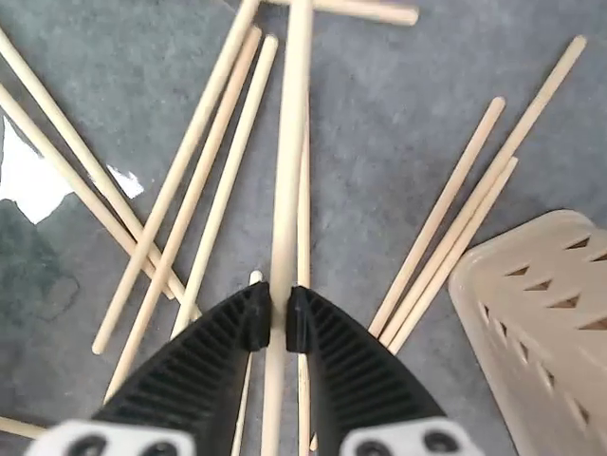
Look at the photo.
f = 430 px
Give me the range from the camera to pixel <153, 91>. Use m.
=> roughly 0.182 metres
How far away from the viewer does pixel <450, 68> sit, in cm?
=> roughly 18.3 centimetres
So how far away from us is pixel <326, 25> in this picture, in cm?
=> roughly 17.7 centimetres
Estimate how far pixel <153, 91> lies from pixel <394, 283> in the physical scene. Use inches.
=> roughly 5.4 inches
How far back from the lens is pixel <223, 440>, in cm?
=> roughly 8.8 centimetres
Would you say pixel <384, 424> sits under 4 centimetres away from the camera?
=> no
